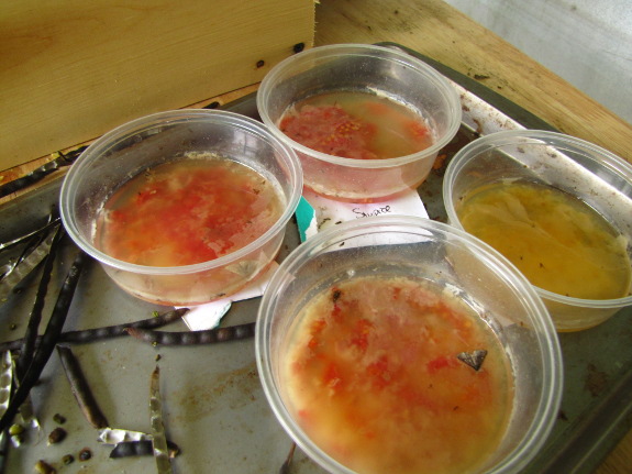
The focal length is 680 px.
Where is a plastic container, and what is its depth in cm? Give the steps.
Pixel: (166, 149)
Opposite edges: (61, 206), (300, 188)
Size in pixels = sqrt((300 - 61)**2 + (206 - 188)**2) = 240 px
Real size ~ 11.6 cm
Depth = focal length * real size / size in pixels = 680 * 11.6 / 240 = 32.9 cm
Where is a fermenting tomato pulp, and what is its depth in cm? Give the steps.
Pixel: (188, 212)
Opposite edges: (98, 232), (278, 193)
Size in pixels = sqrt((278 - 98)**2 + (232 - 193)**2) = 184 px
Real size ~ 9.0 cm
Depth = focal length * real size / size in pixels = 680 * 9.0 / 184 = 33.3 cm
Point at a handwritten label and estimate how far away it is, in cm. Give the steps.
Pixel: (347, 211)
Opposite edges: (297, 217), (422, 204)
Size in pixels = sqrt((422 - 297)**2 + (217 - 204)**2) = 126 px
Real size ~ 6.3 cm
Depth = focal length * real size / size in pixels = 680 * 6.3 / 126 = 34.0 cm
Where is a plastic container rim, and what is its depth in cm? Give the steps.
Pixel: (169, 120)
Opposite edges: (59, 204), (299, 166)
Size in pixels = sqrt((299 - 59)**2 + (204 - 166)**2) = 243 px
Real size ~ 11.7 cm
Depth = focal length * real size / size in pixels = 680 * 11.7 / 243 = 32.7 cm
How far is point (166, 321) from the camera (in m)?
0.30
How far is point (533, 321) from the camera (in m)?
0.28
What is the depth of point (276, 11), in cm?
36.3
